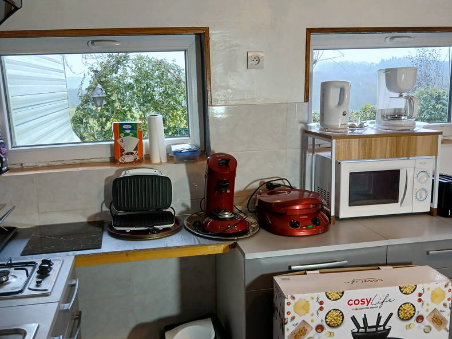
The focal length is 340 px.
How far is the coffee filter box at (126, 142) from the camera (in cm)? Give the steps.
Edges: (127, 121), (127, 163)
Physical span ≈ 21.5 cm
Apparent span = 163 - 121 = 42 px
Distance from the camera = focal length * physical span / apparent span = 340 * 21.5 / 42 = 174.0 cm
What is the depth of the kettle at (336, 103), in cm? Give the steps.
Edges: (335, 80), (334, 131)
Physical span ≈ 24.4 cm
Apparent span = sqrt((335 - 334)^2 + (131 - 80)^2) = 51 px
Distance from the camera = focal length * physical span / apparent span = 340 * 24.4 / 51 = 162.7 cm
